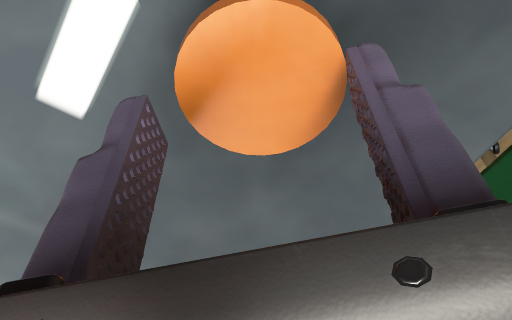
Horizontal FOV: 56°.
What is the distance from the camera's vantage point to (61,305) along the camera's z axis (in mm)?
68

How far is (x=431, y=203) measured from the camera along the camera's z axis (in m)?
0.084

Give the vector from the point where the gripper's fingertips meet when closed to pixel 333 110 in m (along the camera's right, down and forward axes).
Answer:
(0.026, 0.004, -0.001)

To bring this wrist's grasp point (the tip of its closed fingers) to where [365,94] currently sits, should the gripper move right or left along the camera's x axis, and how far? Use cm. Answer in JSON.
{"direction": "right", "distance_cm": 2.9}

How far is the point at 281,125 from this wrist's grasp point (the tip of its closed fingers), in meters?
0.013

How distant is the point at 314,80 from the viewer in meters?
0.144

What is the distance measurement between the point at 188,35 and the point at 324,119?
0.050 m

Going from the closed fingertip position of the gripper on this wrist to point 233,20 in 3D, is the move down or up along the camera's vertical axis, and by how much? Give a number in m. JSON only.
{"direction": "up", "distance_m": 0.019}

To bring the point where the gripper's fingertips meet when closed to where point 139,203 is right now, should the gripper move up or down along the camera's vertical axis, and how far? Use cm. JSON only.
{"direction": "down", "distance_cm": 3.0}

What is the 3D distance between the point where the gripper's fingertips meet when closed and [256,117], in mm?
6

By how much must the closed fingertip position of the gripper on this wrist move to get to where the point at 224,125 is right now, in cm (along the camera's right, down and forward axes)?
(-0.9, 0.8, 0.2)

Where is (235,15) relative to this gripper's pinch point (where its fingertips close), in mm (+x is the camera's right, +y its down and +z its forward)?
(-4, -21, -19)

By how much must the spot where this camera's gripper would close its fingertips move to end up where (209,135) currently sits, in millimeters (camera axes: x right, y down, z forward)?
(-14, 11, 4)

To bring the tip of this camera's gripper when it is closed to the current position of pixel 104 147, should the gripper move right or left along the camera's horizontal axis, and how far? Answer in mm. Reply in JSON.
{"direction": "left", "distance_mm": 39}

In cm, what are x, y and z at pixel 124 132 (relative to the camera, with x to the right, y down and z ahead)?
(-3.6, -0.8, 13.3)

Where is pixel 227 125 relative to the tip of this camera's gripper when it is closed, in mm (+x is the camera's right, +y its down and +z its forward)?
(-8, 8, 2)

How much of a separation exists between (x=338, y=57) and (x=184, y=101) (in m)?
0.048

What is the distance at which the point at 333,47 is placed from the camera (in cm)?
13.8

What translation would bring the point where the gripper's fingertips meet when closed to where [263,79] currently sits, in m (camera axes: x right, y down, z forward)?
(0.004, -0.005, -0.008)

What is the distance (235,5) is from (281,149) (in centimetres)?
5.0
